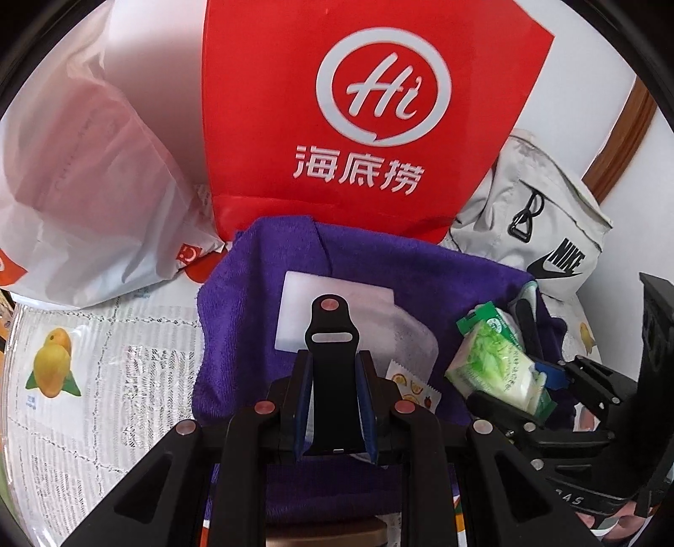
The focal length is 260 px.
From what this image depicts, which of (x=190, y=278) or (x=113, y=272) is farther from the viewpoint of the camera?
(x=190, y=278)

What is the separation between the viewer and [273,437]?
2.75 inches

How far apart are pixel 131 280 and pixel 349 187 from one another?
0.18m

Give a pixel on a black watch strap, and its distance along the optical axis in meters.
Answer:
(330, 319), 0.141 meters

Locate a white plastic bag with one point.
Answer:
(84, 189)

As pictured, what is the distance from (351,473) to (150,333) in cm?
17.8

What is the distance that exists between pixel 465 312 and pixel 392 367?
125 millimetres

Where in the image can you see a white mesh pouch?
[378,319]

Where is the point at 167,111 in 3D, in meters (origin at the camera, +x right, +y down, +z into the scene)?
(-0.166, -0.182, 0.171)

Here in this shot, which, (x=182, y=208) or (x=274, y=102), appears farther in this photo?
(x=182, y=208)

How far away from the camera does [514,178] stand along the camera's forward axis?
0.714ft

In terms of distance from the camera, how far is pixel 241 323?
6.05 inches

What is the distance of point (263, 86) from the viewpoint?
0.369 ft

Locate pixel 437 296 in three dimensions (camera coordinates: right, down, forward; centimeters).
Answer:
(10.4, 0.3, 24.2)

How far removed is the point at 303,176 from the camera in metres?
0.17

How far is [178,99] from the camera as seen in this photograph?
0.554 feet

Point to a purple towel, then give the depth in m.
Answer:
(443, 269), 0.243 m

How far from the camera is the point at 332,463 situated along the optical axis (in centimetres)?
14.2

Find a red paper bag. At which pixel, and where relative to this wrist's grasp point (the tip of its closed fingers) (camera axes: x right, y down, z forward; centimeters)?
[357, 105], offset (1.6, -14.9, -0.2)

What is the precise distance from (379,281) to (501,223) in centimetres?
16.4

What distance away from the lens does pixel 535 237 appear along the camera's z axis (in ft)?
0.76
